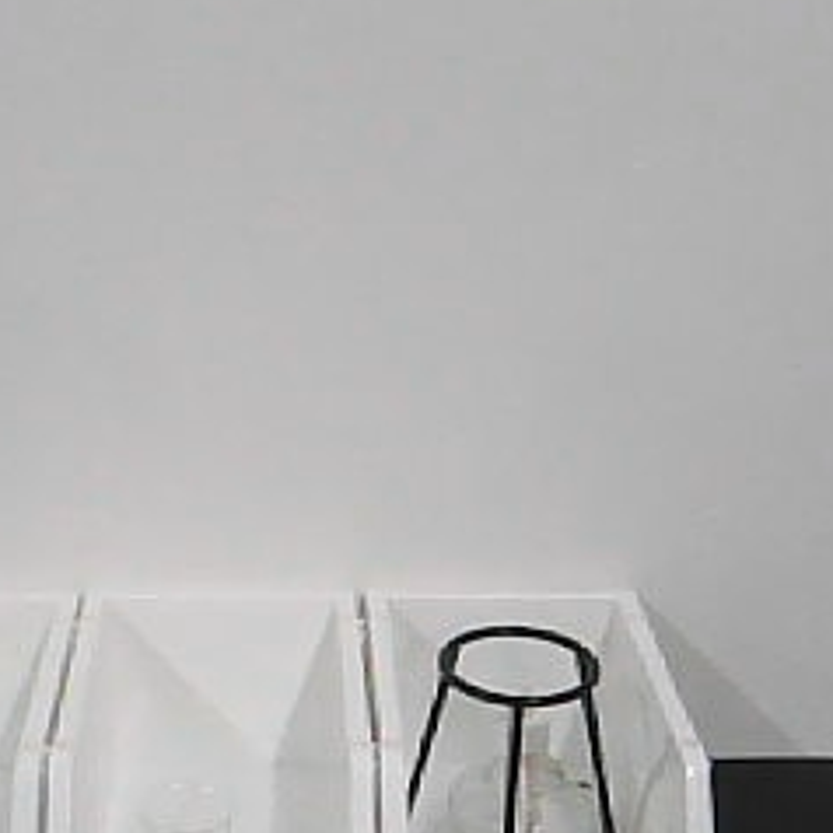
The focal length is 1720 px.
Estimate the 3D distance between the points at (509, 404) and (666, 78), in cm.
18.4
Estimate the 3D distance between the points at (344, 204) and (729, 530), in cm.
28.2
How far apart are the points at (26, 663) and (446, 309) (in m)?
0.306
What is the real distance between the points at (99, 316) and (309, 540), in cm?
17.1
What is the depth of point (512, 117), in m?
0.875
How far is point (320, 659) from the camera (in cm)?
98.5
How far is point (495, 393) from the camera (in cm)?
93.3
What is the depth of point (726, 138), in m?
0.881
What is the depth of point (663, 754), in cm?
85.7
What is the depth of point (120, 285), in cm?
90.6
